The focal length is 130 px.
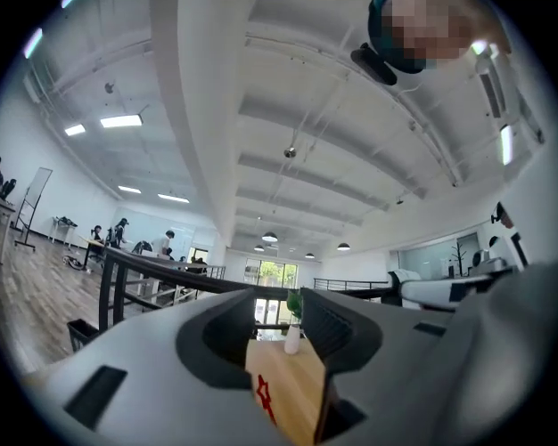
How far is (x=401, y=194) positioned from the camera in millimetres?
3275

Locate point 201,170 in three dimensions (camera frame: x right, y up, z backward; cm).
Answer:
(-96.3, 65.1, -146.4)

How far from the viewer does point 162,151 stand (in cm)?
269.0

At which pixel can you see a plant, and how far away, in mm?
[293,331], 466 mm

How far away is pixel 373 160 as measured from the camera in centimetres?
253.2

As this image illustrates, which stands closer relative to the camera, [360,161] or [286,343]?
[286,343]

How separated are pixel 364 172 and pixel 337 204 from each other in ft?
5.471

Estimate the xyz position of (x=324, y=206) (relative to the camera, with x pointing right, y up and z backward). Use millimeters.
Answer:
(1673, 597, -4845)

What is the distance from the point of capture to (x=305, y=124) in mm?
2160

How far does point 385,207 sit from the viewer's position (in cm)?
413.4

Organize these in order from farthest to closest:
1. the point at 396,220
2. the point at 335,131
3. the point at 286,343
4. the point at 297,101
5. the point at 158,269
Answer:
the point at 396,220 > the point at 335,131 > the point at 297,101 > the point at 158,269 > the point at 286,343

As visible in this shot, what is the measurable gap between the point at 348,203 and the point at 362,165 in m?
1.820

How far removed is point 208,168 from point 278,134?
1.657m

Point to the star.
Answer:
[262,396]

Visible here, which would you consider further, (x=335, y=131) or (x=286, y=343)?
(x=335, y=131)

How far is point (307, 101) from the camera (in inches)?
68.55

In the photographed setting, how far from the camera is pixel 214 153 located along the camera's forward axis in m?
1.708

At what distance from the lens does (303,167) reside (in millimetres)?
3311

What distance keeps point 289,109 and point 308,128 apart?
513mm
